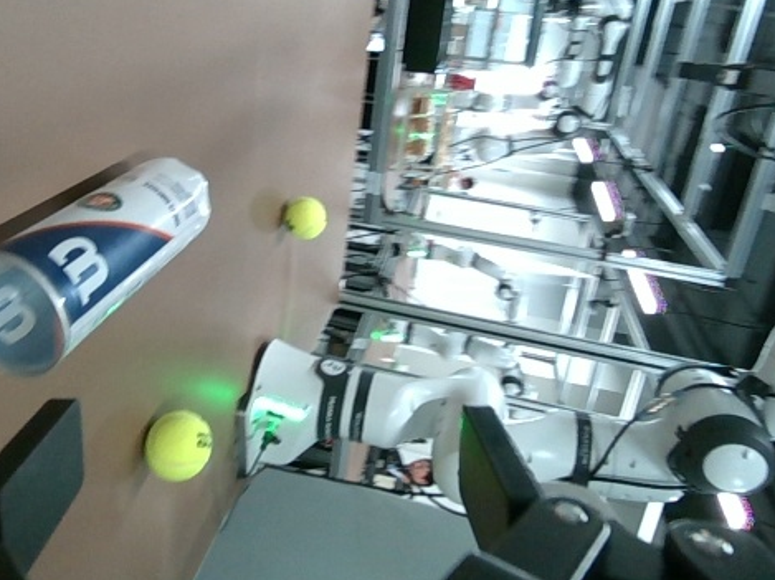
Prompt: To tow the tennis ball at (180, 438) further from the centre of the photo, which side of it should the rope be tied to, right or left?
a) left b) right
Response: a

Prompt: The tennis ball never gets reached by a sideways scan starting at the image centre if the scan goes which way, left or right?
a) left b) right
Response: b

